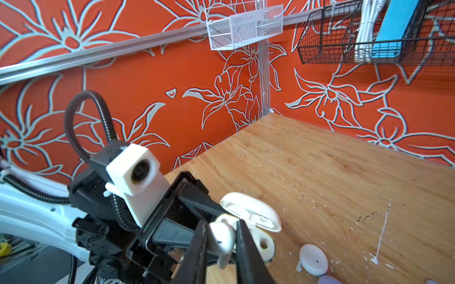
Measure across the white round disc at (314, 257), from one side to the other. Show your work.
True span ~ 4.8 cm
Opposite edges: (304, 268), (322, 251)
Apparent span = sqrt((322 - 304)**2 + (268 - 251)**2) = 25 px
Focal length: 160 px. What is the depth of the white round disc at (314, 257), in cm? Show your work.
Distance from the camera = focal length * true span / apparent span = 160 * 4.8 / 25 = 30.7 cm
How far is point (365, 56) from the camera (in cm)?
38.0
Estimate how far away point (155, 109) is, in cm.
58.6
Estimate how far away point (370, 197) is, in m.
0.401
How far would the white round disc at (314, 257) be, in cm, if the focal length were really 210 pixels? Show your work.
Distance from the camera = focal length * true span / apparent span = 210 * 4.8 / 25 = 40.3 cm
